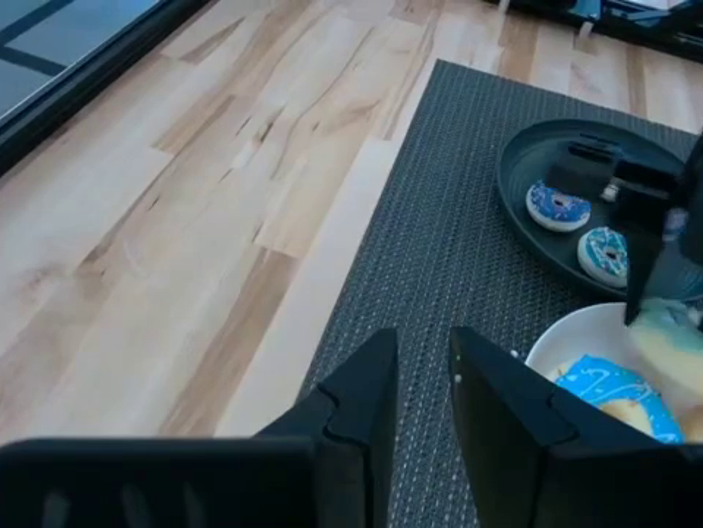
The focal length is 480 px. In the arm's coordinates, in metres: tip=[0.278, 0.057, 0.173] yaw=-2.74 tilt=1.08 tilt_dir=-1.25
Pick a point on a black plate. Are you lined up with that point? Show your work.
Black plate: at (681, 280)
Where the gripper would land if lowered vertically: below the image
Error right in the image ≈ 0.237 m
Error up in the image ≈ 0.171 m
Image right, in the arm's axes = (cos(yaw), sin(yaw)) = (cos(-2.74), sin(-2.74)) = (-0.920, -0.391)
Image up, in the arm's axes = (-sin(yaw), cos(yaw)) = (0.391, -0.920)
Move = error right × image right + error up × image up = 0.237 × (-0.920, -0.391) + 0.171 × (0.391, -0.920) = (-0.151, -0.250) m
Target = tip + move = (0.278, 0.057) + (-0.151, -0.250) = (0.127, -0.193) m
Length of the move = √((-0.151)² + (-0.250)²) = 0.292 m
Lined up (within 0.02 m)? 0.292 ≥ 0.02, so no
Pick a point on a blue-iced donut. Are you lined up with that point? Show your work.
Blue-iced donut: at (558, 211)
Where the gripper would land if lowered vertically: below the image
Error right in the image ≈ 0.142 m
Error up in the image ≈ 0.214 m
Image right, in the arm's axes = (cos(yaw), sin(yaw)) = (cos(-2.74), sin(-2.74)) = (-0.920, -0.391)
Image up, in the arm's axes = (-sin(yaw), cos(yaw)) = (0.391, -0.920)
Move = error right × image right + error up × image up = 0.142 × (-0.920, -0.391) + 0.214 × (0.391, -0.920) = (-0.047, -0.252) m
Target = tip + move = (0.278, 0.057) + (-0.047, -0.252) = (0.231, -0.195) m
Length of the move = √((-0.047)² + (-0.252)²) = 0.256 m
Lined up (within 0.02 m)? 0.256 ≥ 0.02, so no
